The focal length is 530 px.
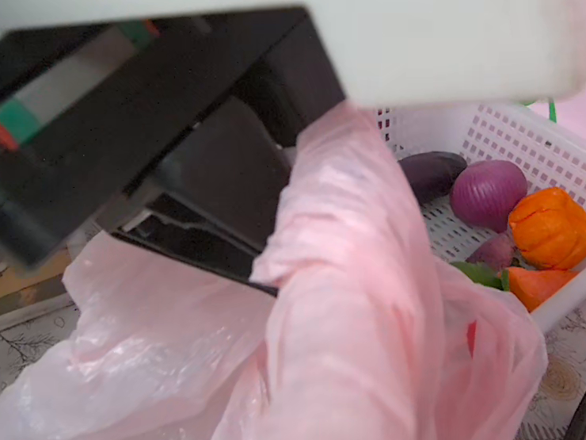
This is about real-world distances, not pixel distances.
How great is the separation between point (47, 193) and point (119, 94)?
18 mm

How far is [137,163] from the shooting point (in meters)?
0.091

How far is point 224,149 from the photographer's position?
0.102 meters

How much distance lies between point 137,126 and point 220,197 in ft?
0.064

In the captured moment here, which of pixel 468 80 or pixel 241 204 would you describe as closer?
pixel 468 80

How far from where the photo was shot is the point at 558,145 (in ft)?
1.583

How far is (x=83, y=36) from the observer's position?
0.295ft

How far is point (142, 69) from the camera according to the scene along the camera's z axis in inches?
3.67

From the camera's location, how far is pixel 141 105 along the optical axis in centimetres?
9.2

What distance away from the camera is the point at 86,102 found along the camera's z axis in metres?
0.089

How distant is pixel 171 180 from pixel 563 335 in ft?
1.412

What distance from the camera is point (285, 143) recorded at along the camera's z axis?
118mm

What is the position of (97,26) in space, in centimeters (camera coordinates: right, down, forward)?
(-3.2, -3.0, 9.0)

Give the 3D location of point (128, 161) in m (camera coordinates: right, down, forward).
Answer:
(-0.026, -0.009, 0.091)

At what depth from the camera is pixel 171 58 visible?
95mm

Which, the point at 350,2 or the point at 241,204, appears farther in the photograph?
the point at 241,204

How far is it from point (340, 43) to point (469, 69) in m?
0.013

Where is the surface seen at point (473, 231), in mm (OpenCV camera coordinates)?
(179, 10, 509)
